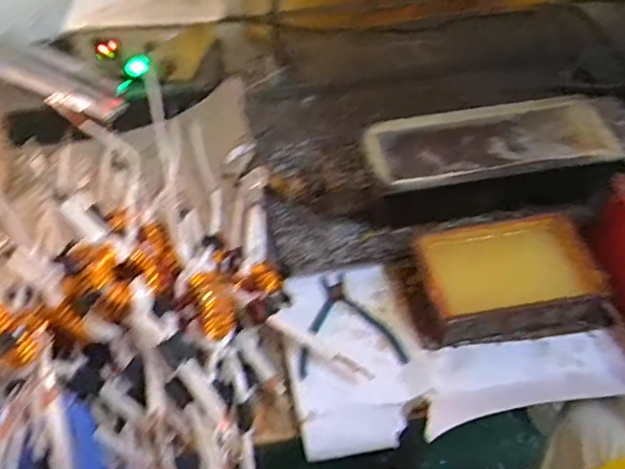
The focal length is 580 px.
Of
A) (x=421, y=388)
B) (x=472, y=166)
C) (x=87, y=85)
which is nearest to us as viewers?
(x=421, y=388)

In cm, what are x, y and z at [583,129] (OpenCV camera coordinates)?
(38.6, -15.0, 82.5)

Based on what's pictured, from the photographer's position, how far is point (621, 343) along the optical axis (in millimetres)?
680

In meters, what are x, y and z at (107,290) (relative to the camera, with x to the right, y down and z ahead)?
(-0.203, 0.055, 0.569)

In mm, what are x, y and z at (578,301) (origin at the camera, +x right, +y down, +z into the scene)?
(309, 78, 673)

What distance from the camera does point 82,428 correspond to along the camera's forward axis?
536mm

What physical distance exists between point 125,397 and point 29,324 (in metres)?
0.165

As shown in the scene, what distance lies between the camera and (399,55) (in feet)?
3.831

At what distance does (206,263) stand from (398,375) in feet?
0.852

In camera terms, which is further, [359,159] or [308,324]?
[359,159]

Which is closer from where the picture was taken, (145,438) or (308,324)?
(145,438)

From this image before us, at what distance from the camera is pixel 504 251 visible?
0.733m

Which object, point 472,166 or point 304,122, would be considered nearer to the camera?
point 472,166

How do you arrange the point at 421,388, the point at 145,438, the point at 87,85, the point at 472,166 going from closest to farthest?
the point at 145,438, the point at 421,388, the point at 472,166, the point at 87,85

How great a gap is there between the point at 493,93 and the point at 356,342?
0.760 metres

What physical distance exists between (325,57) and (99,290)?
33.98 inches

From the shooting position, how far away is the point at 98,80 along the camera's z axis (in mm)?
965

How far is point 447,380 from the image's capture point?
2.198 ft

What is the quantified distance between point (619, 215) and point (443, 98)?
0.629m

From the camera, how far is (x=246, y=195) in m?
0.820

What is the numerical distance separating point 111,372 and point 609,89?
0.975 m

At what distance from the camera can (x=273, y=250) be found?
0.795 m

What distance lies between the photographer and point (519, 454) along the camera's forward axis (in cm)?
143.2
